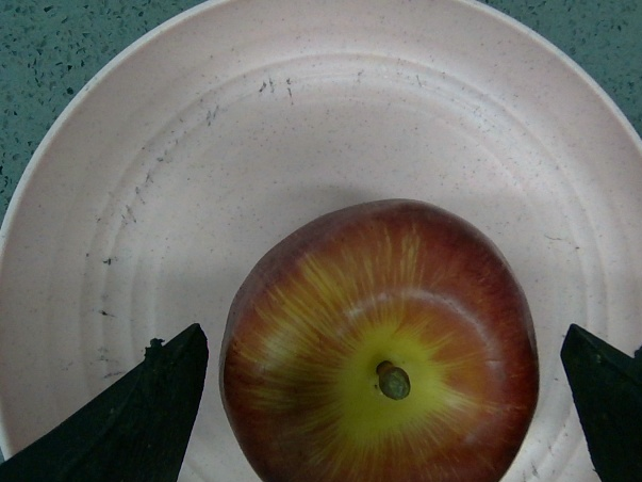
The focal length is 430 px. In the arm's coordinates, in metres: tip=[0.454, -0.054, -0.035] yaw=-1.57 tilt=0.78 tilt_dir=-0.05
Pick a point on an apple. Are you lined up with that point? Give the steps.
Apple: pixel (379, 363)
Going straight down, the gripper lands at: (382, 339)
Offset right in the picture ≈ -0.004 m
Offset up in the picture ≈ -0.006 m
Picture right, in the arm's axes = (cos(yaw), sin(yaw)) = (cos(-1.57), sin(-1.57)) = (0.001, -1.000)
Picture up, in the arm's axes = (-sin(yaw), cos(yaw)) = (1.000, 0.001)
Move = offset right × picture right + offset up × picture up = -0.004 × (0.001, -1.000) + (-0.006) × (1.000, 0.001) = (-0.006, 0.004) m
Target = tip + move = (0.454, -0.054) + (-0.006, 0.004) = (0.448, -0.050) m
Length of the move = √((-0.006)² + 0.004²) = 0.007 m
Lined up (within 0.02 m)? 0.007 < 0.02, so yes
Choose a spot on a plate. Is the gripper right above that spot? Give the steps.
Plate: pixel (319, 117)
Going straight down, the gripper lands at: (382, 339)
Offset right in the picture ≈ -0.017 m
Offset up in the picture ≈ 0.083 m
Picture right, in the arm's axes = (cos(yaw), sin(yaw)) = (cos(-1.57), sin(-1.57)) = (0.001, -1.000)
Picture up, in the arm's axes = (-sin(yaw), cos(yaw)) = (1.000, 0.001)
Move = offset right × picture right + offset up × picture up = -0.017 × (0.001, -1.000) + 0.083 × (1.000, 0.001) = (0.083, 0.017) m
Target = tip + move = (0.454, -0.054) + (0.083, 0.017) = (0.537, -0.037) m
Length of the move = √(0.083² + 0.017²) = 0.085 m
Lined up (within 0.02 m)? 0.085 ≥ 0.02, so no
